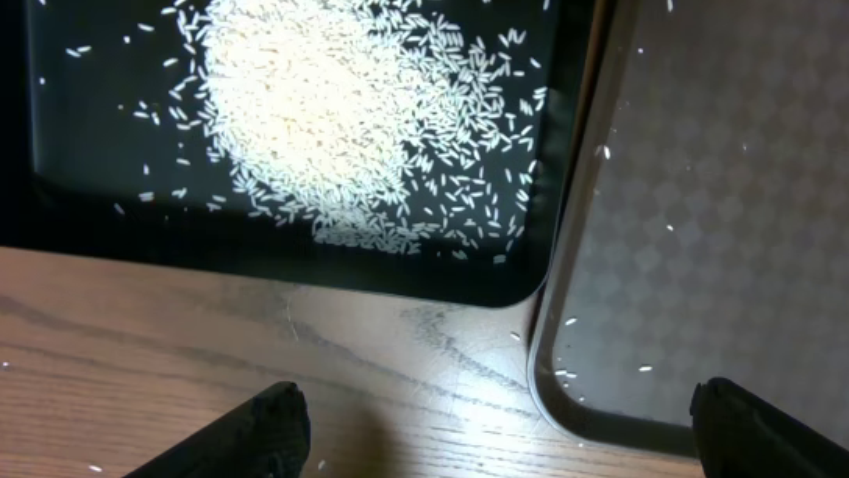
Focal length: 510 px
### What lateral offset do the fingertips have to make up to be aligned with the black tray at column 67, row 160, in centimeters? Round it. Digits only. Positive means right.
-21

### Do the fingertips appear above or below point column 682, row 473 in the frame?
above

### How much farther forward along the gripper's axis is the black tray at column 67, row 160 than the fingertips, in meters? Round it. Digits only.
0.17

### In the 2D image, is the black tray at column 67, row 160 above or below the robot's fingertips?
above

